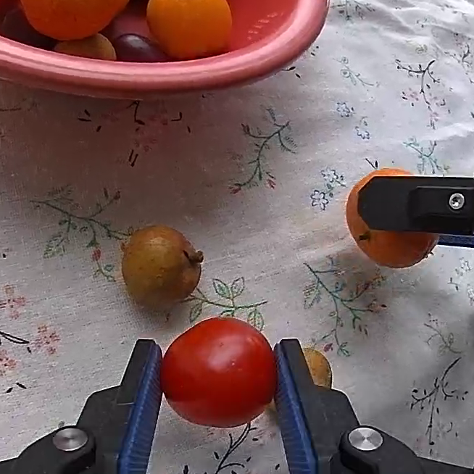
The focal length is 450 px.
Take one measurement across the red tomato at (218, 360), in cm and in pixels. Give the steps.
Physical size ≈ 2.9 cm
Opposite edges: (218, 318), (218, 426)
Apparent size = 426 − 318 = 108 px
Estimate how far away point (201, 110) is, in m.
0.20
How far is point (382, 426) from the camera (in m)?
0.18
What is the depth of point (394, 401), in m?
0.18
